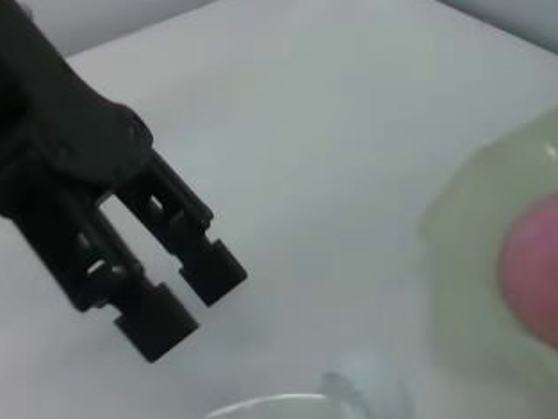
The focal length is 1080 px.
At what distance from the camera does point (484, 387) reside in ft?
1.39

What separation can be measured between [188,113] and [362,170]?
0.16 meters

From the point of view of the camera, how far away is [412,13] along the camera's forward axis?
76.4 centimetres

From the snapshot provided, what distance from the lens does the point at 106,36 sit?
2.849 feet

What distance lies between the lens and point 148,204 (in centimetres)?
42.7

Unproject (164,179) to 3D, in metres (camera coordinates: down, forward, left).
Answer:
(-0.012, 0.419, 0.043)

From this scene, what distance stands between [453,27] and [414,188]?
20.0 cm

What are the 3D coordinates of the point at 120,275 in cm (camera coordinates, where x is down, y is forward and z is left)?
(2.2, 35.9, 5.1)

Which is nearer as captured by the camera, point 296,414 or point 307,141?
point 296,414

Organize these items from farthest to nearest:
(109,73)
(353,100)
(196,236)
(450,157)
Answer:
(109,73) → (353,100) → (450,157) → (196,236)

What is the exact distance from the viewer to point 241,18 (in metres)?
0.83

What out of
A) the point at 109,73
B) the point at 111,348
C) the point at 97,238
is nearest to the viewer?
the point at 97,238

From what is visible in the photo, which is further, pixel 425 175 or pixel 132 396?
pixel 425 175

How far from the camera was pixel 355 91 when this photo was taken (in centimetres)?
68.2

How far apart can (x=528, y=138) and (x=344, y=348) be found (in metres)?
0.12

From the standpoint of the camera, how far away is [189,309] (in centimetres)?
52.5

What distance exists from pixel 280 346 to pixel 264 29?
0.38m

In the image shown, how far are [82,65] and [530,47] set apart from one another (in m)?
0.34

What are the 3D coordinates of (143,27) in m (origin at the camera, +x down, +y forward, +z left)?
(-0.144, 0.876, 0.107)

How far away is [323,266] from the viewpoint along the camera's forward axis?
1.726 feet

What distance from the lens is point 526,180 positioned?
1.525 ft

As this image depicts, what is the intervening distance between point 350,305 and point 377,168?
12.2 cm

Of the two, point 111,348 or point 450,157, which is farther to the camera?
point 450,157
